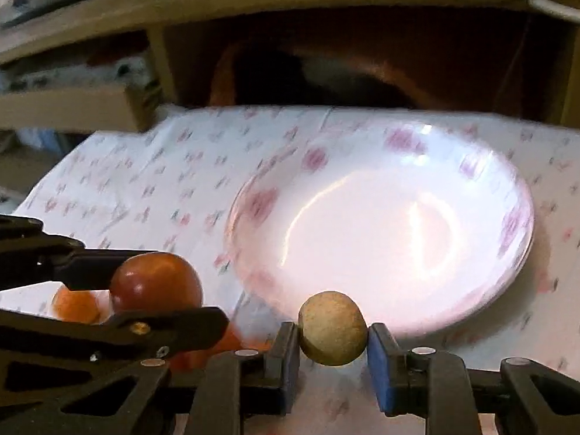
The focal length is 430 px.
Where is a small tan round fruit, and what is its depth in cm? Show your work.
Position in the image: (332, 327)
Opposite edges: (332, 291), (332, 366)
Apparent size = 366 - 291 = 75 px
True size ≈ 2.5 cm
Distance = focal length × true size / apparent size = 430 × 2.5 / 75 = 14.3 cm
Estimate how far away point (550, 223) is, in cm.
26.7
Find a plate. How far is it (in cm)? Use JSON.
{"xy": [479, 167], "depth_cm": 27.9}
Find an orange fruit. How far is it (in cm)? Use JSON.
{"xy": [75, 305], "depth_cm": 23.7}
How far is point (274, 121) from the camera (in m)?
0.403
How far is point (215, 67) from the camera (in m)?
0.464
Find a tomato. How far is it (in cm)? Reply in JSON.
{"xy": [156, 282], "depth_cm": 16.4}
